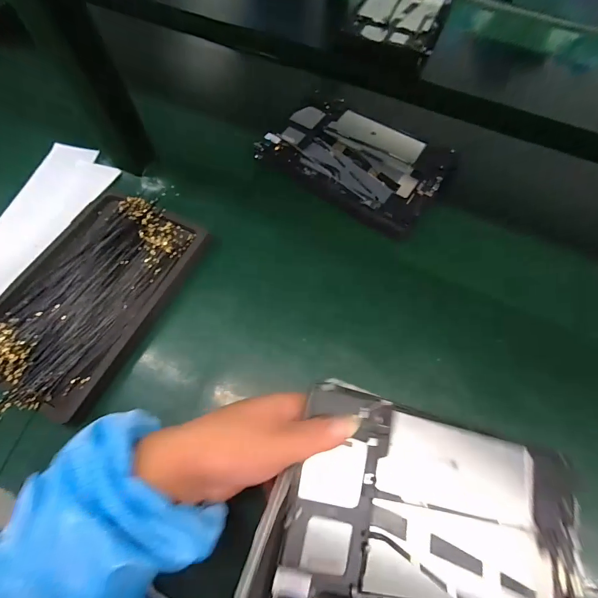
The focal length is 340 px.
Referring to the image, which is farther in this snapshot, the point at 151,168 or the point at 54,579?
the point at 151,168

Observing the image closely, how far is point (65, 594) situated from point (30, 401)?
0.21 metres

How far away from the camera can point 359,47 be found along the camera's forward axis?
0.57 meters

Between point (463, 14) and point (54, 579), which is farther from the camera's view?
point (463, 14)

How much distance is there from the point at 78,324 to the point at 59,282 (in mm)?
59

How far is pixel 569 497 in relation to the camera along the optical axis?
0.28m

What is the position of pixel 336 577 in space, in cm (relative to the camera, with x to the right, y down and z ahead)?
(2.3, 17.5, 21.1)

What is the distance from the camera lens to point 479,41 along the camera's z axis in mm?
1025

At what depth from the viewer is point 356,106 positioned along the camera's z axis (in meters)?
0.68

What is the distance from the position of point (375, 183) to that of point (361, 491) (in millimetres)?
354

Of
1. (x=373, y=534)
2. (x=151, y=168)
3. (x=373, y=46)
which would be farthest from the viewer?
(x=373, y=46)

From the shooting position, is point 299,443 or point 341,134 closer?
point 299,443

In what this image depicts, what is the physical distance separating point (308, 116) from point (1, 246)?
0.42 metres

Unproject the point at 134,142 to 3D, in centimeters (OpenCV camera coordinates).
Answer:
(-20.9, -19.8, 42.7)

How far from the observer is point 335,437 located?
0.22 meters

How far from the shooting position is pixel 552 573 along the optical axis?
0.25 metres

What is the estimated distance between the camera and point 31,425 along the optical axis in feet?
1.00

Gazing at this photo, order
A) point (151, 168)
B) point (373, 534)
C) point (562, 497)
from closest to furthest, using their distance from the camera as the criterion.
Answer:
point (373, 534) < point (562, 497) < point (151, 168)

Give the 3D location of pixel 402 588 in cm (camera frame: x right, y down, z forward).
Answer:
(7.9, 22.0, 25.7)

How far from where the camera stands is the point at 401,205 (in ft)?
1.38

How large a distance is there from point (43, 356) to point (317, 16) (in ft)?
3.36

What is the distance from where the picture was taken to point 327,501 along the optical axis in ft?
0.73

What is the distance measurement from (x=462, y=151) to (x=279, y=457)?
701mm
